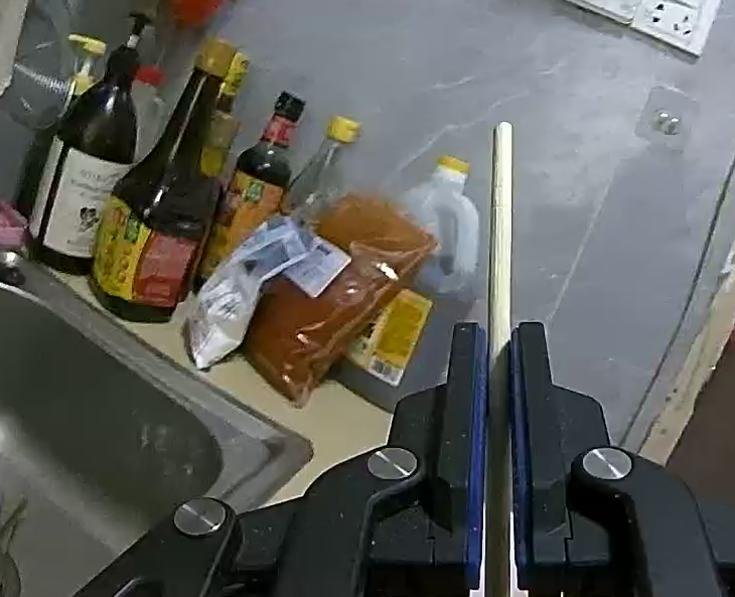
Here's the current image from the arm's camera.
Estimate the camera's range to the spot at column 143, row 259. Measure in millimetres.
About 531 millimeters
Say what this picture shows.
It shows a black gripper holding a pale stick near a kitchen counter with bottles, bags and a sink.
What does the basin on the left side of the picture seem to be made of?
It seems to be made of metal, probably stainless steel.
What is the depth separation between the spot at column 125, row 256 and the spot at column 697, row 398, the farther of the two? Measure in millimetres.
About 100 millimeters
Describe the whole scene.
A black gripper holds a thin, pale stick upright in what looks like a kitchen. Behind it, several bottles and plastic bags stand on a counter beside a sink, against a grey wall. A white electrical socket is partly visible at the top right.
